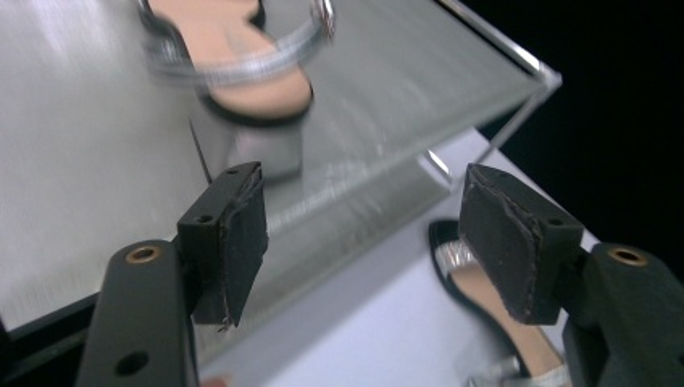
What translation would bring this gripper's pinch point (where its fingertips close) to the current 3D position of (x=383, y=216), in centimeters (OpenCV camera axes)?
(4.6, 3.3, 32.6)

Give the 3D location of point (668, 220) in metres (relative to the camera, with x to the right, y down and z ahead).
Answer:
(0.504, 0.041, 0.537)

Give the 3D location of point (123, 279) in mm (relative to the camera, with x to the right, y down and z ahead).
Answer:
(-41, 16, 65)

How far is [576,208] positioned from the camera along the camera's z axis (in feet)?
2.048

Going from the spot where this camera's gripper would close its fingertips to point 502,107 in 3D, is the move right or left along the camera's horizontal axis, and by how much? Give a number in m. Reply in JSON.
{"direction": "right", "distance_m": 0.140}

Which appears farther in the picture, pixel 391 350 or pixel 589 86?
pixel 589 86

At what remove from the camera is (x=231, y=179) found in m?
0.093

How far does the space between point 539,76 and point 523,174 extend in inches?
11.37

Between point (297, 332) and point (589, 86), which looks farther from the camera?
point (589, 86)

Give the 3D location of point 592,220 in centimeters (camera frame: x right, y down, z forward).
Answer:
(44.2, 4.6, 61.2)

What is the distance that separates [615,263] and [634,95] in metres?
0.590

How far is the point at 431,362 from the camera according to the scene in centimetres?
34.9

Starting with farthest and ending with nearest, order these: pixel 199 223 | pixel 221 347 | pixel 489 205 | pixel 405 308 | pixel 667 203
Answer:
pixel 667 203, pixel 405 308, pixel 221 347, pixel 489 205, pixel 199 223

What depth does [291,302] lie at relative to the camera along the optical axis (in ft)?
1.103

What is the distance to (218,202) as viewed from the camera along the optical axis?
0.268 ft

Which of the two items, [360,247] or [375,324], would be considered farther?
[360,247]

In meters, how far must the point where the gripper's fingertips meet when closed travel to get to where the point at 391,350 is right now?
0.287

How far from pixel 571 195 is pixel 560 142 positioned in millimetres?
100

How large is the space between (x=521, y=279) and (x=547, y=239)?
13 millimetres

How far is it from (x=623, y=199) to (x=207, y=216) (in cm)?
69.3

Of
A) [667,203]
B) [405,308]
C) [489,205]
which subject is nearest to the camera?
[489,205]

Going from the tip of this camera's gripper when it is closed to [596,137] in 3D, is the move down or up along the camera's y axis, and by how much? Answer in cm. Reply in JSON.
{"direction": "up", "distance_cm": 8.5}

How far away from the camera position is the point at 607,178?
0.573m

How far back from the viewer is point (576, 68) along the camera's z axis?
1.768ft

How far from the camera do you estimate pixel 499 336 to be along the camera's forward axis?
0.388 meters

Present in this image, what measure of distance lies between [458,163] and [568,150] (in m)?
0.217

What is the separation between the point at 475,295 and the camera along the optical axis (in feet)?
1.270
